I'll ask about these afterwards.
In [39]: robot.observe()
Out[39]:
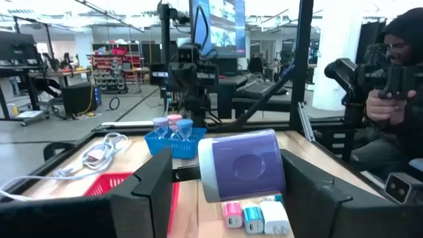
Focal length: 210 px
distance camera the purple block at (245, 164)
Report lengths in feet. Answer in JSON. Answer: {"estimate_ft": 0.3}
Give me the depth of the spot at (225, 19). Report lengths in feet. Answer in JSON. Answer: {"estimate_ft": 4.2}
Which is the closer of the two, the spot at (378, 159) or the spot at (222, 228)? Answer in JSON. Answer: {"estimate": "spot at (222, 228)"}
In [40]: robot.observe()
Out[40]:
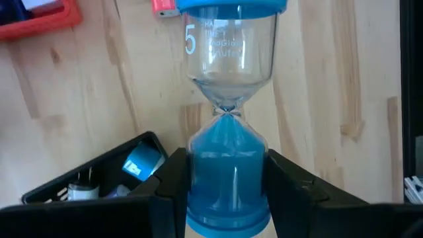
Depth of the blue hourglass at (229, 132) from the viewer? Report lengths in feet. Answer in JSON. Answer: {"estimate_ft": 0.3}
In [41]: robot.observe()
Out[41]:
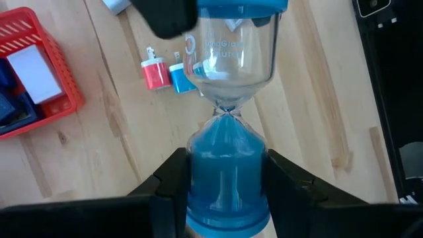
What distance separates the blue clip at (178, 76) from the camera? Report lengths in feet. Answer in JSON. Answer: {"estimate_ft": 0.8}
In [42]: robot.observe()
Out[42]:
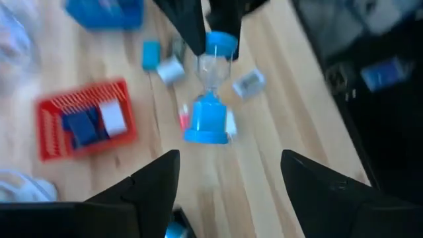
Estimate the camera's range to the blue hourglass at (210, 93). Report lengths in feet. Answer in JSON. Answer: {"estimate_ft": 0.6}
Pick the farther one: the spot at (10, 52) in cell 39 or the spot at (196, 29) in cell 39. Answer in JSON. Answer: {"estimate": "spot at (10, 52) in cell 39"}
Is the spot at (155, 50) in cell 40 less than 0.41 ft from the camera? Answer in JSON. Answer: {"estimate": false}
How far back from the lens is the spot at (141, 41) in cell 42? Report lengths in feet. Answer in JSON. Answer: {"estimate_ft": 1.5}
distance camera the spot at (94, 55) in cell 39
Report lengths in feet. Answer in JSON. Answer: {"estimate_ft": 15.3}
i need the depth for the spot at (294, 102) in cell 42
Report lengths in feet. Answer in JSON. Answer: {"estimate_ft": 1.4}
